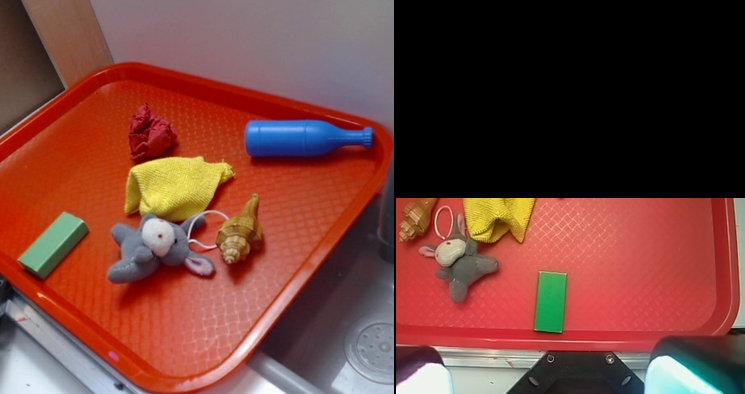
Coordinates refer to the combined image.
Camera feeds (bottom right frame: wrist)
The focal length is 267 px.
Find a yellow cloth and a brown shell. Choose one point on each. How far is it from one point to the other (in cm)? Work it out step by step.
Yellow cloth: at (498, 202), depth ≈ 25.6 cm
Brown shell: at (419, 214), depth ≈ 28.0 cm
Offset across the image ≈ 8.8 cm
Depth offset = 28.0 - 25.6 = 2.4 cm
Distance = sqrt(offset across the image^2 + depth offset^2) = sqrt(8.8^2 + 2.4^2) = 9.1 cm
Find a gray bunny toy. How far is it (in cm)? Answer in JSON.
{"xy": [461, 262], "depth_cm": 26.6}
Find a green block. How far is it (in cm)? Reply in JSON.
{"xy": [550, 301], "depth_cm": 27.7}
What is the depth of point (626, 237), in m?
0.292
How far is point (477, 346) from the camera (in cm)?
27.8
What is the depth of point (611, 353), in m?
0.267
